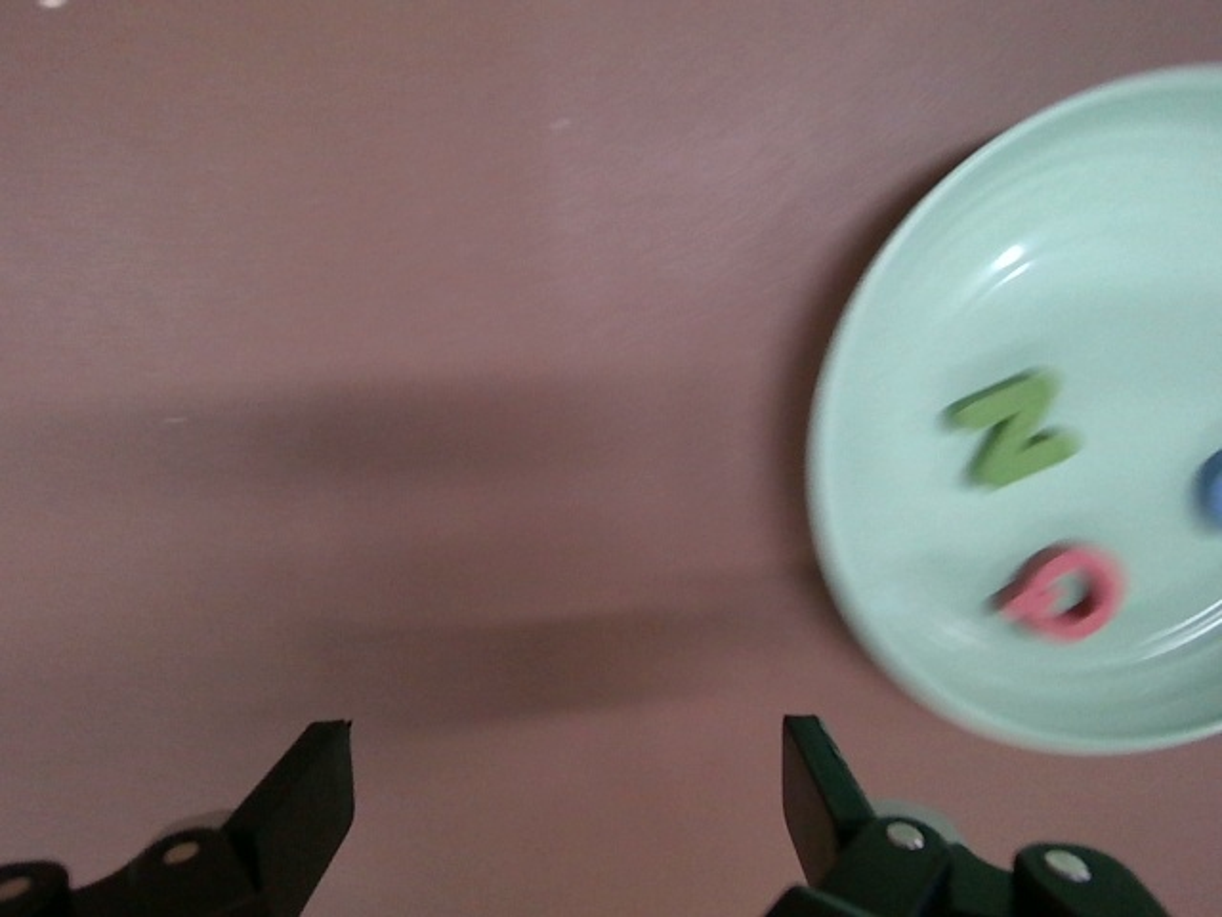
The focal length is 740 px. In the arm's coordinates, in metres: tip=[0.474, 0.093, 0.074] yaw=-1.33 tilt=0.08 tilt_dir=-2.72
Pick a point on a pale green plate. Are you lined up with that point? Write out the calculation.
Pale green plate: pixel (1062, 256)
Going straight down, the gripper lands at: (576, 596)
Offset right in the picture ≈ 0.150 m
Offset up in the picture ≈ 0.107 m
Picture right, in the arm's axes = (cos(yaw), sin(yaw)) = (cos(-1.33), sin(-1.33)) = (0.238, -0.971)
Picture up, in the arm's axes = (-sin(yaw), cos(yaw)) = (0.971, 0.238)
Move = offset right · picture right + offset up · picture up = 0.150 · (0.238, -0.971) + 0.107 · (0.971, 0.238) = (0.140, -0.120) m
New position = tip + move = (0.474, 0.093) + (0.140, -0.120) = (0.614, -0.027) m
Distance to move = √(0.140² + (-0.120)²) = 0.184 m
Lined up (within 0.02 m)? 0.184 ≥ 0.02, so no
